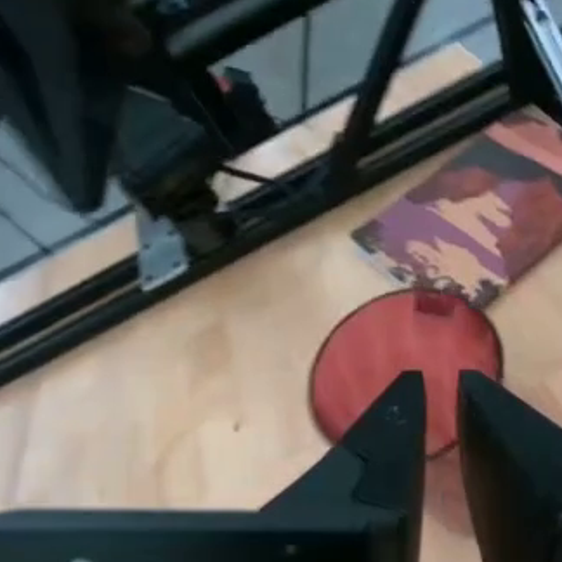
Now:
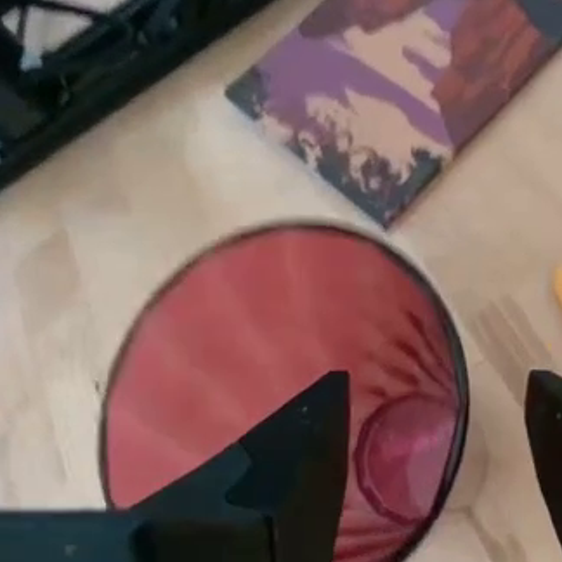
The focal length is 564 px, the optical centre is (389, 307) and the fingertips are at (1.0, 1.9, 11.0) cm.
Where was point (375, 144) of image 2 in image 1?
[453, 275]
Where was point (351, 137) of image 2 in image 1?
[437, 269]
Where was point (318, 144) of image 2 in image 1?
[414, 272]
